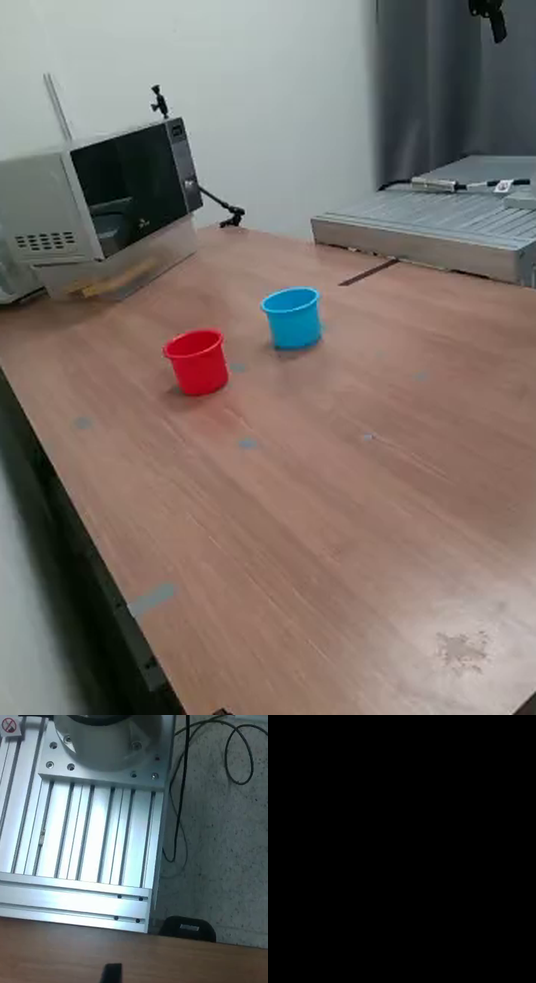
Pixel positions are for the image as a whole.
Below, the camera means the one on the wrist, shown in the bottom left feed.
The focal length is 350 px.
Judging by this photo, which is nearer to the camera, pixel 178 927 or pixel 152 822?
pixel 152 822

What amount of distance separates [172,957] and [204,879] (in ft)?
2.553

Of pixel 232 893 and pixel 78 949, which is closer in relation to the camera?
pixel 78 949

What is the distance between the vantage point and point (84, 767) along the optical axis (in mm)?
504

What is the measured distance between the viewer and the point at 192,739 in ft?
4.587

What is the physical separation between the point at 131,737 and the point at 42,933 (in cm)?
31.0

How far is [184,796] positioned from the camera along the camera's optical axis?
52.96 inches

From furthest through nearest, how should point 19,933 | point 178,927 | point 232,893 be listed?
point 232,893
point 178,927
point 19,933

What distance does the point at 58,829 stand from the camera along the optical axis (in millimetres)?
513

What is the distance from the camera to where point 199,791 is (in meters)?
1.346

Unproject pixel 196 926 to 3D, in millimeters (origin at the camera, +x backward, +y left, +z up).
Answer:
(-824, -148, -182)

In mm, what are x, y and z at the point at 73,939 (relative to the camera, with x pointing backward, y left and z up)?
(-532, 90, -134)

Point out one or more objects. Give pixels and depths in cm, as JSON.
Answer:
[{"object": "speckled floor", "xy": [255, 855], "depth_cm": 128.2}]

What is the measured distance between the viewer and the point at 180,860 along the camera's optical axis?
1.287 meters

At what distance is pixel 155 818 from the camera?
1.650 feet

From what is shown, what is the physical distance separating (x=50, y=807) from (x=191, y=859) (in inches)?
33.08

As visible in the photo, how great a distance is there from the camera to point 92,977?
0.520 m

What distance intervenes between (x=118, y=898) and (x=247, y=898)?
89.0cm
